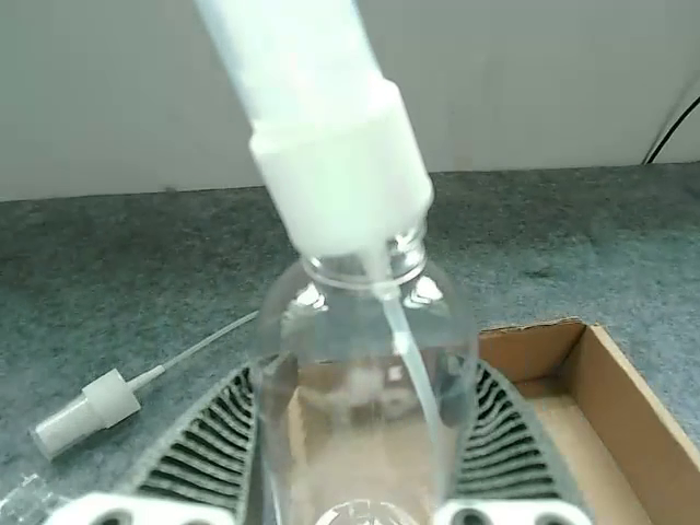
**Question:** Range to the box wall seen at [614, 382]? Use centimeters. Reply in plain English.
**Answer:** Estimated at 23.3 centimetres.

**Question:** Range to the spot at [634, 321]? Use centimeters. Reply in plain English.
**Answer:** Estimated at 31.1 centimetres.

**Question:** Range to the spot at [28, 416]? Use centimeters. Reply in plain English.
**Answer:** Estimated at 24.0 centimetres.

**Question:** Range to the spot at [217, 188]? Use centimeters. Reply in plain English.
**Answer:** Estimated at 40.2 centimetres.

**Question:** Range to the spot at [83, 278]? Use centimeters. Reply in plain English.
**Answer:** Estimated at 31.5 centimetres.

